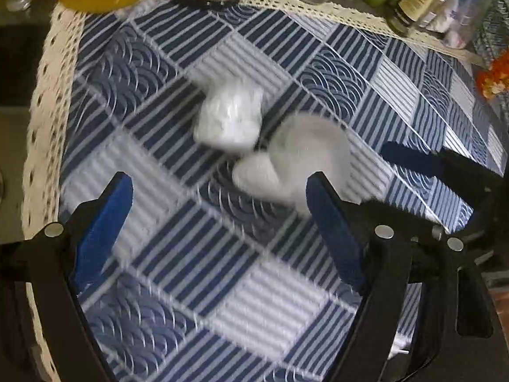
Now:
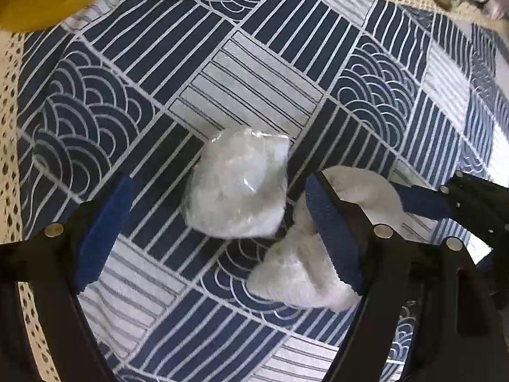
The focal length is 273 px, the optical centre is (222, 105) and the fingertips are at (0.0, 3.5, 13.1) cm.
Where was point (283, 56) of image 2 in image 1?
[264, 51]
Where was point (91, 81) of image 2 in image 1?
[135, 50]
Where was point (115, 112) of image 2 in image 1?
[150, 69]
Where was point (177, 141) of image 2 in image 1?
[190, 92]
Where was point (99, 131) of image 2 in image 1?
[138, 79]
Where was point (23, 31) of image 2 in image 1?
[85, 12]
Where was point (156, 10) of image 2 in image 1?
[182, 14]
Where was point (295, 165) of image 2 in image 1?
[268, 117]
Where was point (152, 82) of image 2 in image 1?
[176, 56]
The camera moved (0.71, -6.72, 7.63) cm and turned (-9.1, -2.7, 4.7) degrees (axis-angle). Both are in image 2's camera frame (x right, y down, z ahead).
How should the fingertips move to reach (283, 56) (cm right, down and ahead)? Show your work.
In image 1: (264, 51)
Lens distortion: small
Without the rotation = (264, 51) rotated by (9.1, 2.7, -4.7) degrees = (273, -1)
Parallax in y = -1 − 56 = -57 px
Pixels from centre = -1 − 105 = -106 px
Depth = (focal length × move down − pixels from centre × move ahead) ÷ parallax = (273 × (-6.72) − (-106) × 7.63) ÷ (-57) = (-1834.56 − (-808.78)) ÷ (-57) = -1025.78 ÷ (-57) = 18.0 cm
Right of the camera ≈ 4.1 cm
Down from the camera ≈ -3.4 cm
Offset = (right, down, depth) − fingertips = (4.1, -3.4, 18.0) − (0.0, 3.5, 13.1) = (4.1, -6.9, 4.9) cm
Between the fingers? no
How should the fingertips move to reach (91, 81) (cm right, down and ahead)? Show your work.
In image 1: (135, 50)
Lens distortion: large, but it mostly cancels out here
Without the rotation = (135, 50) rotated by (9.1, 2.7, -4.7) degrees = (139, 11)
Parallax in y = 11 − 81 = -70 px
Pixels from centre = 11 − 105 = -94 px
Depth = (focal length × move down − pixels from centre × move ahead) ÷ parallax = (273 × (-6.72) − (-94) × 7.63) ÷ (-70) = (-1834.56 − (-717.22)) ÷ (-70) = -1117.34 ÷ (-70) = 16.0 cm
Right of the camera ≈ -8.4 cm
Down from the camera ≈ -1.6 cm
Offset = (right, down, depth) − fingertips = (-8.4, -1.6, 16.0) − (0.0, 3.5, 13.1) = (-8.4, -5.1, 2.9) cm
Between the fingers? no
